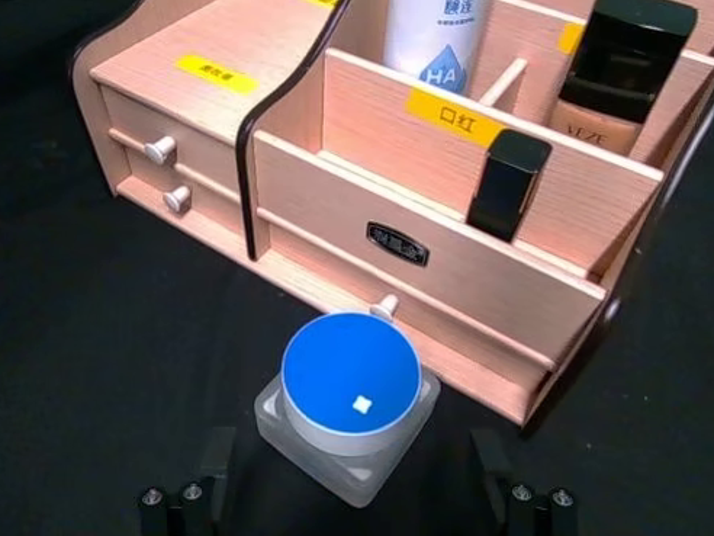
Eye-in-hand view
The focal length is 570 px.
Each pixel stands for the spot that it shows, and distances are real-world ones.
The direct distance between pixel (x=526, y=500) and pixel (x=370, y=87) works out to 20 centimetres.
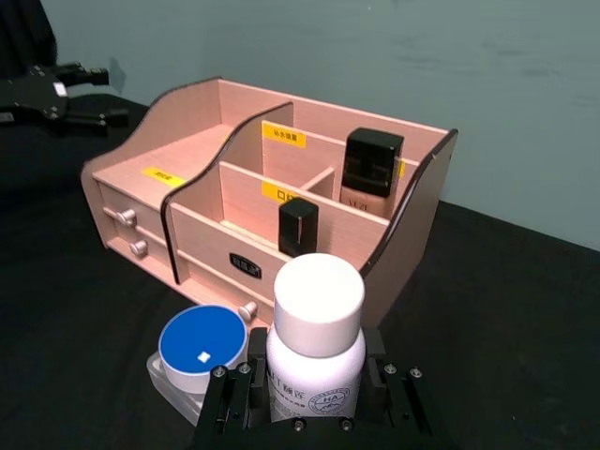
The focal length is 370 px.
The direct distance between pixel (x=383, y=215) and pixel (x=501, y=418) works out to 16 centimetres.
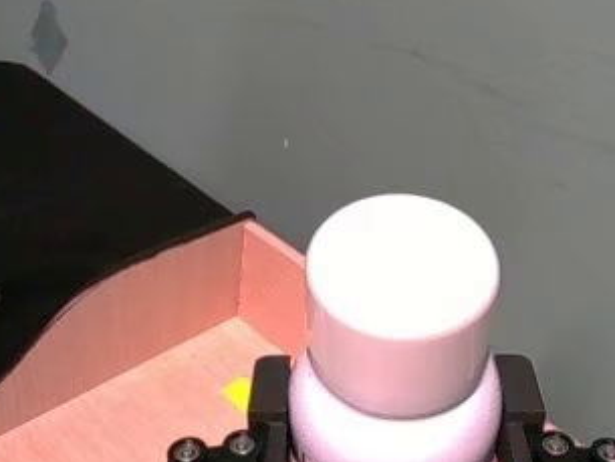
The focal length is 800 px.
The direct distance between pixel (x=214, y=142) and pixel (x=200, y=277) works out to 28 centimetres.
